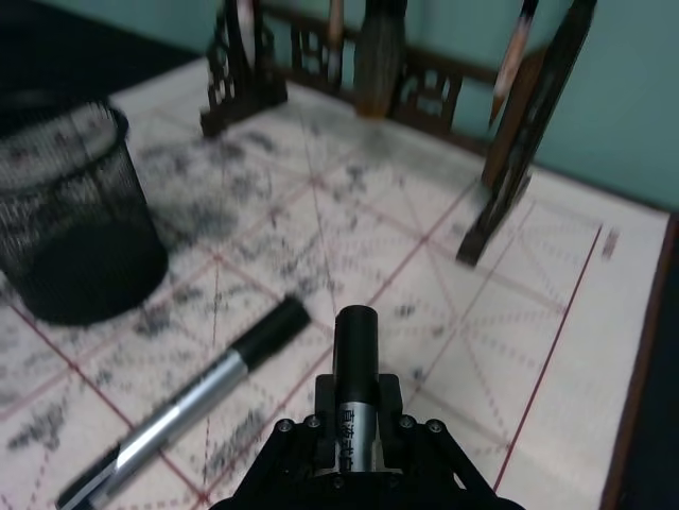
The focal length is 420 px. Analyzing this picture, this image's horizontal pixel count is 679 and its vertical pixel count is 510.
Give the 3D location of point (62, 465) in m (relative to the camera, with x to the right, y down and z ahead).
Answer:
(-0.122, 0.094, 0.185)

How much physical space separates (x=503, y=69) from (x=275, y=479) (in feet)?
0.76

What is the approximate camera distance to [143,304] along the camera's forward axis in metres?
0.25

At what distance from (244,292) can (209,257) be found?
40 mm

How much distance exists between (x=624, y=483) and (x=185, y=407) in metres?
0.20

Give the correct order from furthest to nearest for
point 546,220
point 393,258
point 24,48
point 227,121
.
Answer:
point 24,48, point 227,121, point 546,220, point 393,258

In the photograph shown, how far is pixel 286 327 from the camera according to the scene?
0.23 metres

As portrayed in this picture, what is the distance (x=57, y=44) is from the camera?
52.4 cm

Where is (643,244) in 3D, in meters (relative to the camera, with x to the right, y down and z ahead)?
(0.221, -0.007, 0.298)

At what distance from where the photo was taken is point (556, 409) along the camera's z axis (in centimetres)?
21.1

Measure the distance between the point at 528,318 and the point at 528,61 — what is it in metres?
0.15

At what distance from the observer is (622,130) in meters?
0.33

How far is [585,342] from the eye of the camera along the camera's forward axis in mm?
240

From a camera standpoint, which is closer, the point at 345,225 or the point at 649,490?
the point at 649,490

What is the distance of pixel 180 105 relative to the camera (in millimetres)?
418

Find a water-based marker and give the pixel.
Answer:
(358,362)

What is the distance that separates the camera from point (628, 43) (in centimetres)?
29.8
